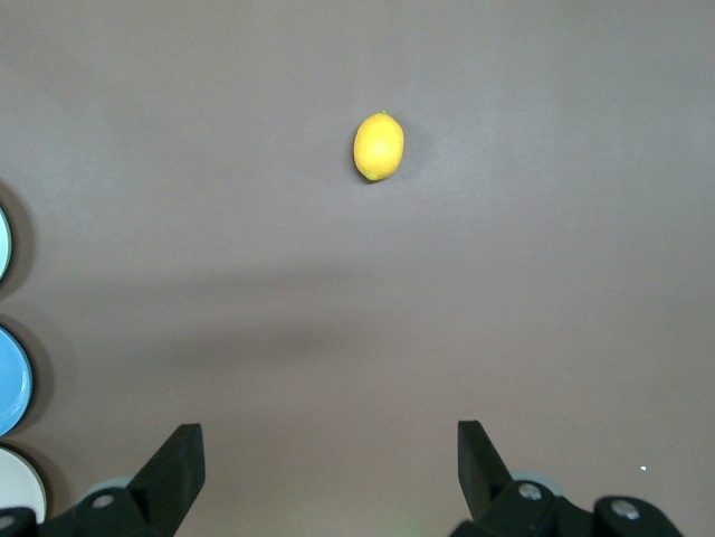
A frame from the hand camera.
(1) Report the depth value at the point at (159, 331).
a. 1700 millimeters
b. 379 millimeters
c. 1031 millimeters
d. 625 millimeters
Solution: d. 625 millimeters
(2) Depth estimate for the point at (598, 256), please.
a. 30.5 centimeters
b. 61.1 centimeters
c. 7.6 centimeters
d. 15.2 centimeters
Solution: b. 61.1 centimeters
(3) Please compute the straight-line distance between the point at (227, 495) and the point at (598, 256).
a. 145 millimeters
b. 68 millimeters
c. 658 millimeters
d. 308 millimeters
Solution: c. 658 millimeters
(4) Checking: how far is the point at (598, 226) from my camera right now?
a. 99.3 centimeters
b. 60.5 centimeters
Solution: b. 60.5 centimeters
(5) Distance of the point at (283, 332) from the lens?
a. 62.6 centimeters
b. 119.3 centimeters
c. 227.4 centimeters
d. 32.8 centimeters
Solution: a. 62.6 centimeters
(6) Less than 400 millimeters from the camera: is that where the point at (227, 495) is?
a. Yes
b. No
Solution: b. No
